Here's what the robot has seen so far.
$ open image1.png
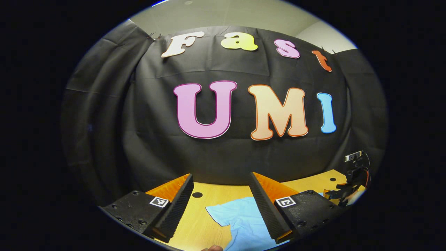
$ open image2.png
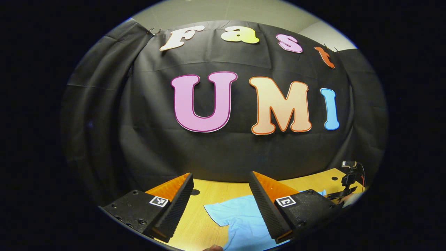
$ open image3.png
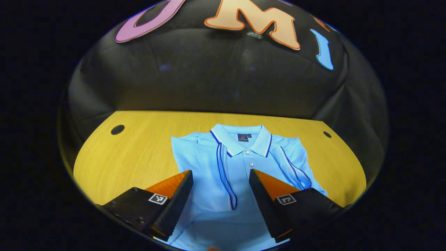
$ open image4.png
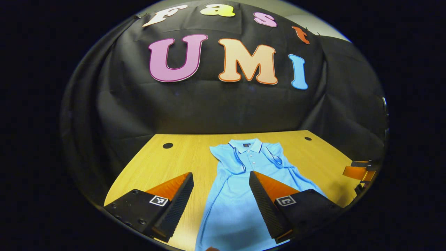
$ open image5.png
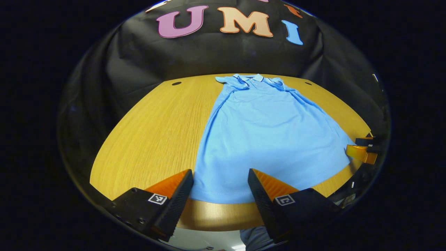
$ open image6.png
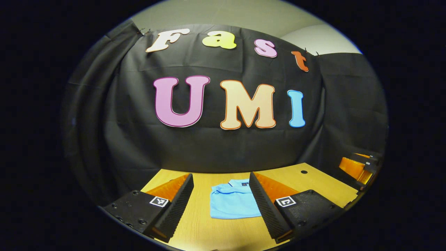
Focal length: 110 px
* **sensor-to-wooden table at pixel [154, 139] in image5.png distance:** 20.9 cm.
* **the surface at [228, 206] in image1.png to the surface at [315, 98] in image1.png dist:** 78.2 cm.
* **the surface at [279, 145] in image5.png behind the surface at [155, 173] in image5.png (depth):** 3.3 cm.
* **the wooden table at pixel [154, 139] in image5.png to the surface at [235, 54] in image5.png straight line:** 63.3 cm.
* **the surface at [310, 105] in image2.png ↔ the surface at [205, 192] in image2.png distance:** 72.8 cm.
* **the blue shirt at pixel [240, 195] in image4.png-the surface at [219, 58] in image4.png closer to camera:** The blue shirt at pixel [240, 195] in image4.png.
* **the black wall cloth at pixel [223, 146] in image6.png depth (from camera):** 59.4 cm.
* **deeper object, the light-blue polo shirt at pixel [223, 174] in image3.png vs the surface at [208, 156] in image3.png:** The surface at [208, 156] in image3.png.
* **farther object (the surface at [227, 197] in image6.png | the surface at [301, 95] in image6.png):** The surface at [301, 95] in image6.png.
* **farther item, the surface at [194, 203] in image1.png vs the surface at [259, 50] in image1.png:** The surface at [259, 50] in image1.png.
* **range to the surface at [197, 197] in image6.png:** 39.3 cm.
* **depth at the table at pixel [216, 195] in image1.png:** 46.2 cm.
